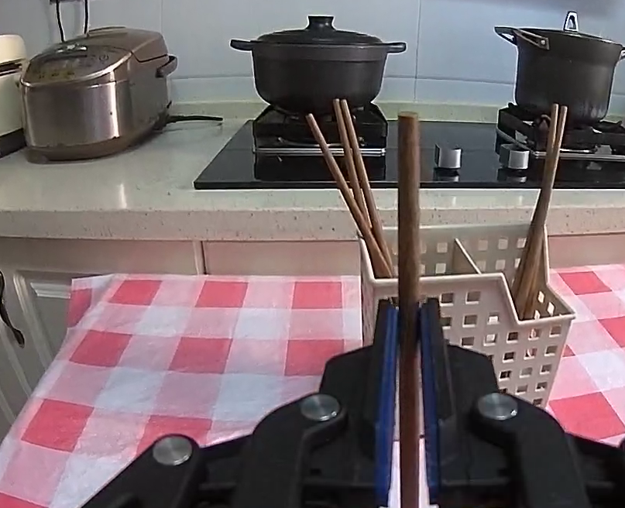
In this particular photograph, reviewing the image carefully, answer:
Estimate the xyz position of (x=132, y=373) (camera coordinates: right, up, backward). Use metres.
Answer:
(-0.176, -0.116, -0.427)

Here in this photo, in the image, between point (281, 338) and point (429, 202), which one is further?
point (429, 202)

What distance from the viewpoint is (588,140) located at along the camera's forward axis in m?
0.714

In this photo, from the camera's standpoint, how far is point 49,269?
0.615 m

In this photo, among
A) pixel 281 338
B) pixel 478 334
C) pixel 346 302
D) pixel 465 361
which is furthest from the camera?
pixel 346 302

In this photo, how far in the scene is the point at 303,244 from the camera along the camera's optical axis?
57.3cm

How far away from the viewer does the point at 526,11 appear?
949 mm

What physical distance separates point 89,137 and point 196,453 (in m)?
0.789

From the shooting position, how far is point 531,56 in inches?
28.56

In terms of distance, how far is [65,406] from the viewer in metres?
0.379

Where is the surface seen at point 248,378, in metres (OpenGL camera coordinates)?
(-0.060, -0.113, -0.425)

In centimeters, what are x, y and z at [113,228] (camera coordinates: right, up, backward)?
(-24.9, 2.5, -55.9)

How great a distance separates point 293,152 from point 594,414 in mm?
557

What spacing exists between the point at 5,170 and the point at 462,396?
90.0 centimetres

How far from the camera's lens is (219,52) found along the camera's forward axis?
3.363ft

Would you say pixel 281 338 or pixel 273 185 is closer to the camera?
pixel 281 338

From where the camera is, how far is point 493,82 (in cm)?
103.1

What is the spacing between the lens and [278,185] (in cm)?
61.1

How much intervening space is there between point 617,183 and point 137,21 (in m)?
1.068

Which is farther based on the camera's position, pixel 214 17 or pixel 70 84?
pixel 214 17

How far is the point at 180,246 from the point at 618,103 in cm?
113.3

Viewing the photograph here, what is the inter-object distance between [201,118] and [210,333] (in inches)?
27.03

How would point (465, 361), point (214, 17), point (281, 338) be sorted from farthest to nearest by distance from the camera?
point (214, 17)
point (281, 338)
point (465, 361)
